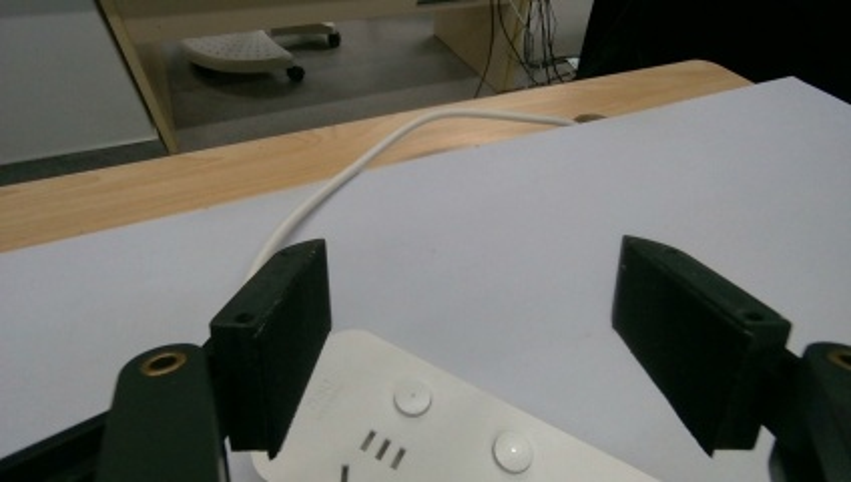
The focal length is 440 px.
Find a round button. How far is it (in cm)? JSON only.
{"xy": [512, 446], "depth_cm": 15.9}
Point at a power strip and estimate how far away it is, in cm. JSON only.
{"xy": [394, 422], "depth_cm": 16.3}
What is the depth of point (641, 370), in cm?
21.8
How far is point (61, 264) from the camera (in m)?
0.242
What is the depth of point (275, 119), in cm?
142.5
